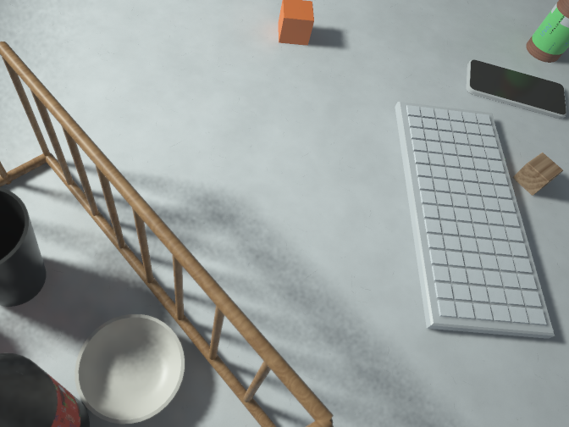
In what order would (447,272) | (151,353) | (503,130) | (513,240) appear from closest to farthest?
1. (151,353)
2. (447,272)
3. (513,240)
4. (503,130)

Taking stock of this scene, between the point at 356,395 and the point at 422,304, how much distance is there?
4.77 inches

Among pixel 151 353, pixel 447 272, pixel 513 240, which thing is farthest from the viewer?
pixel 513 240

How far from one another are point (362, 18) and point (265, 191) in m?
0.362

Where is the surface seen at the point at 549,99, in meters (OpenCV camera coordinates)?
(0.370, -0.160, 0.693)

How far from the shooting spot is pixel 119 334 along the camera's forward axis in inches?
16.68

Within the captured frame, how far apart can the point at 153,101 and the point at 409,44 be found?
39.0 centimetres

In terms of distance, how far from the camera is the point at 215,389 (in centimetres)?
42.4

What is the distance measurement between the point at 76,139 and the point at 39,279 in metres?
0.159

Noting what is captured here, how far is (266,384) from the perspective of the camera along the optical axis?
1.427 feet

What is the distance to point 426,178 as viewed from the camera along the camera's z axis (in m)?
0.570

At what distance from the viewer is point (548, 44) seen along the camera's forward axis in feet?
2.385

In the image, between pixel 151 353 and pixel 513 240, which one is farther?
pixel 513 240

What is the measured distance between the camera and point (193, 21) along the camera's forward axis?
0.668 metres

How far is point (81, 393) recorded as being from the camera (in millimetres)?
380

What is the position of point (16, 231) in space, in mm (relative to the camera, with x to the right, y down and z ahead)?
(-247, 17, 421)

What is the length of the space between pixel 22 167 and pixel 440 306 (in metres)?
0.460

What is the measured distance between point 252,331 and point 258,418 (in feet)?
0.512

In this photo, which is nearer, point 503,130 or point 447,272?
point 447,272

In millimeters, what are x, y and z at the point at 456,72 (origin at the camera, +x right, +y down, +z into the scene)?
(248, -204, 704)

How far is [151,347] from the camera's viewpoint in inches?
16.85

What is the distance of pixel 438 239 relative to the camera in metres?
0.529
